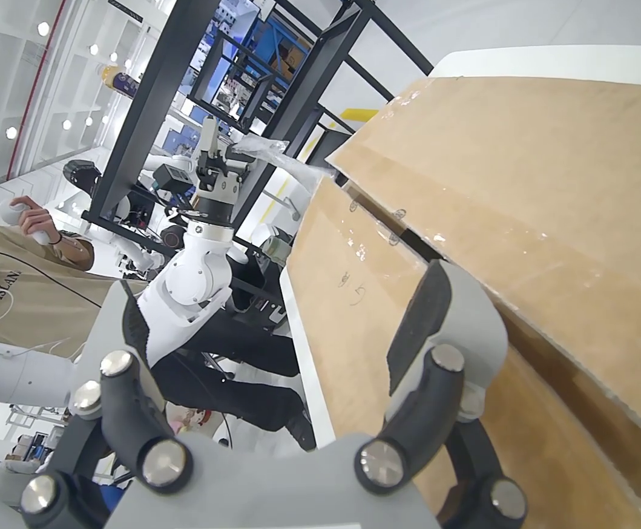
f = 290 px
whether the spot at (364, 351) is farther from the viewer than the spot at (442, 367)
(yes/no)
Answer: yes
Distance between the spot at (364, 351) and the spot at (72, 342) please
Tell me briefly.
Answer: About 0.819 metres, straight-line.
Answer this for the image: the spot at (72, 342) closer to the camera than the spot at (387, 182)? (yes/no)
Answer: no
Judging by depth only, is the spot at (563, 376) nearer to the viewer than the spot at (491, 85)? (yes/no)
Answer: yes
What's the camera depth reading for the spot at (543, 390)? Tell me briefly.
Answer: It's roughly 0.107 metres from the lens.
